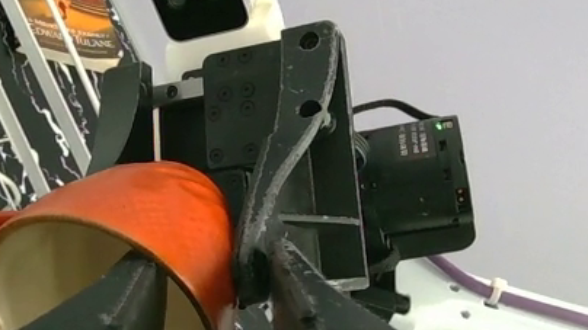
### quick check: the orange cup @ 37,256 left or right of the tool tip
Should be left.

